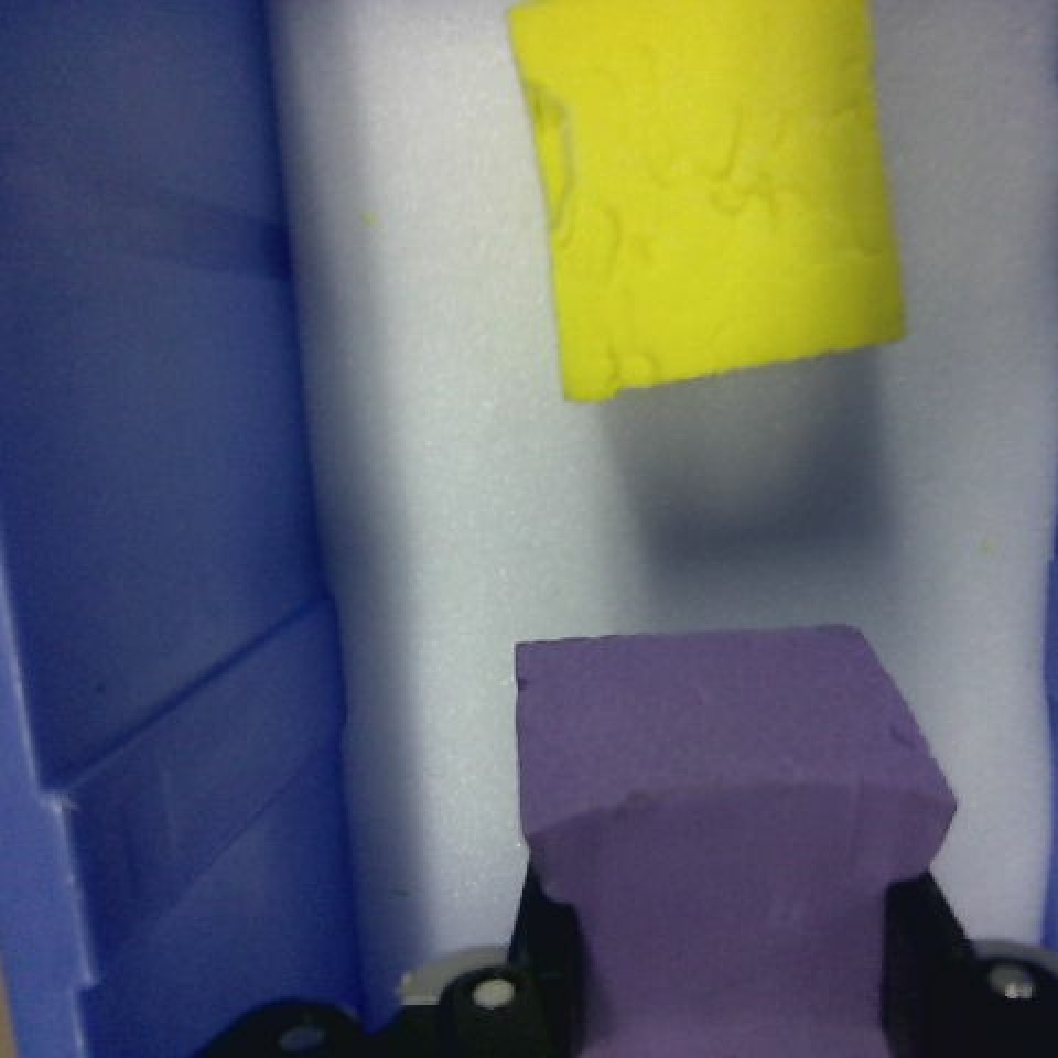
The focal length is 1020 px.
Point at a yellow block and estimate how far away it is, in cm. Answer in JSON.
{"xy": [706, 133], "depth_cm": 16.4}
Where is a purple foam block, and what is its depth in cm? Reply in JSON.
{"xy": [730, 787], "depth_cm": 12.3}
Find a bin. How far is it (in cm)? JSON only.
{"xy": [142, 640], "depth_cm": 16.6}
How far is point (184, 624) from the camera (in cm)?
18.0
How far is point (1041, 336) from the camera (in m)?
0.226
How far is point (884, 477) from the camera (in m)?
0.233
